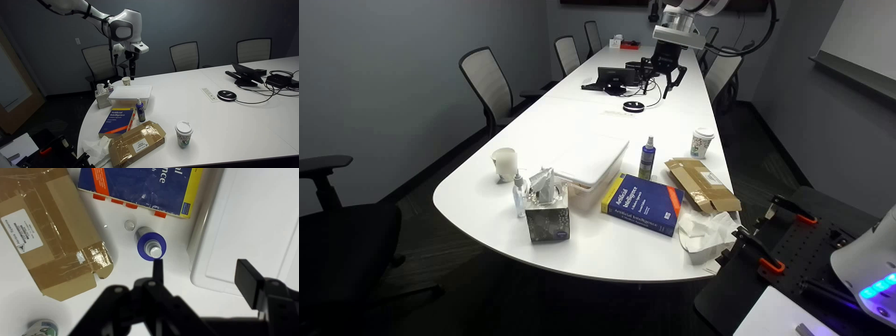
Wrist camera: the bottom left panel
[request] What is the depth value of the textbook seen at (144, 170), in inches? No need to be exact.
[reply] About 16 in.
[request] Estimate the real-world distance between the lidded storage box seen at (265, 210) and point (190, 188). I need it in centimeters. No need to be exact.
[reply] approx 15 cm
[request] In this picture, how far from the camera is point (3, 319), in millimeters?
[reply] I'd estimate 489 mm.
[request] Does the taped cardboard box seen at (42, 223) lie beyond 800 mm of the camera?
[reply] Nope
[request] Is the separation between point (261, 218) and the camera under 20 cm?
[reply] Nope
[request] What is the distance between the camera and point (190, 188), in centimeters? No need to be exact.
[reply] About 44 cm from the camera.
